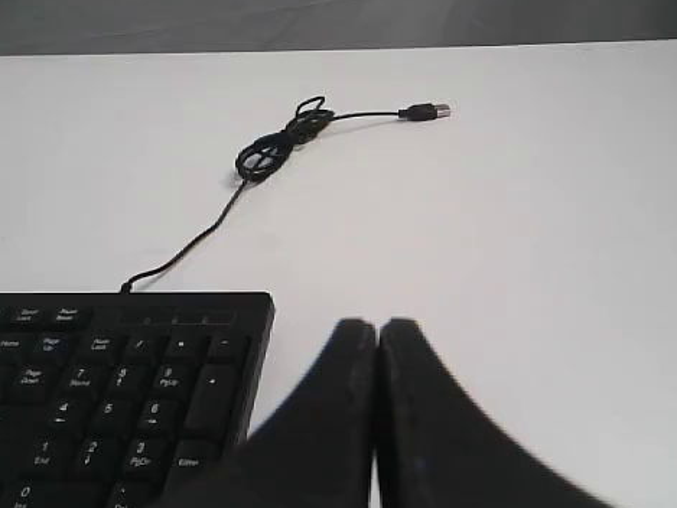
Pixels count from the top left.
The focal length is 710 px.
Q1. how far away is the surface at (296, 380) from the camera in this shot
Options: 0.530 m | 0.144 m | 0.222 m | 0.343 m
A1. 0.343 m

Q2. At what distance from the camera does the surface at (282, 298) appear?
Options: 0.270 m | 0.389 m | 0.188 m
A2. 0.389 m

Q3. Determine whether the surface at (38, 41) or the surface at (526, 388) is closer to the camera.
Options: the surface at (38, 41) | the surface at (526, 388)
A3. the surface at (526, 388)

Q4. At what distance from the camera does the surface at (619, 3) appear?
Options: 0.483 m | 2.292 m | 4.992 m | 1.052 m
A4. 1.052 m

